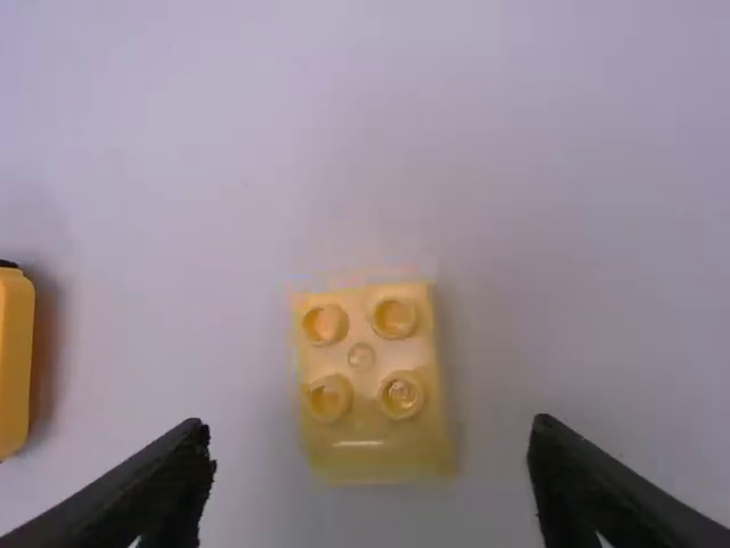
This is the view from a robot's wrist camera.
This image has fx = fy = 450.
estimated depth of the pale yellow block @ <367, 383> = 9.6 cm
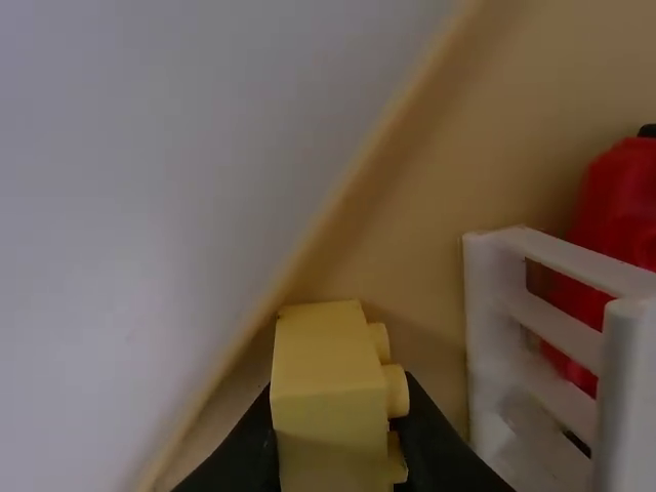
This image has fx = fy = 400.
estimated depth of the pale yellow brick @ <328, 410> = 6.4 cm
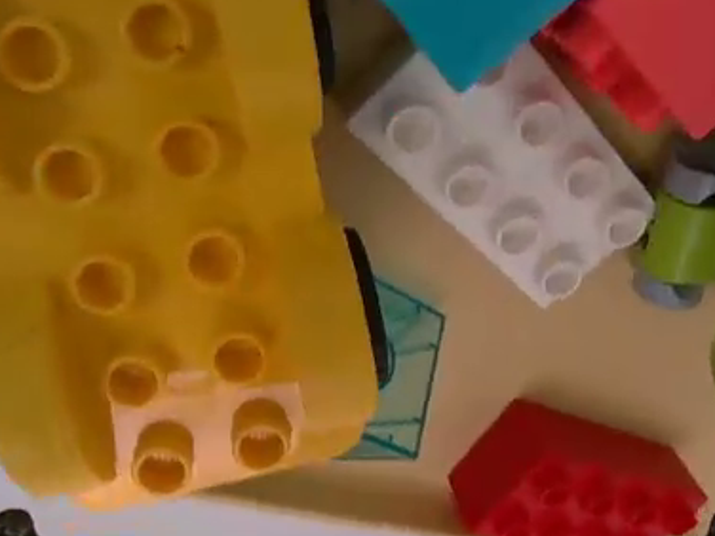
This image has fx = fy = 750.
estimated depth of the smaller-looking red brick @ <586, 495> = 18.5 cm
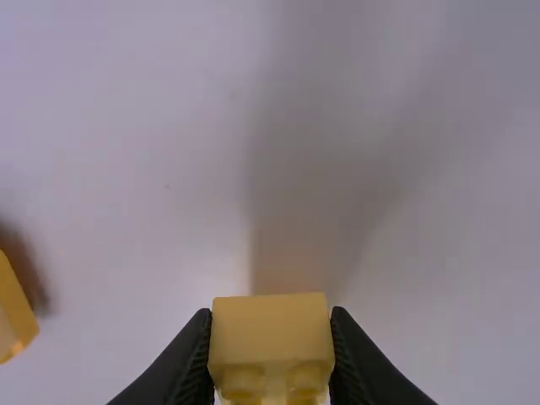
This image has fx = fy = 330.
estimated depth of point <396, 155> = 9.2 cm
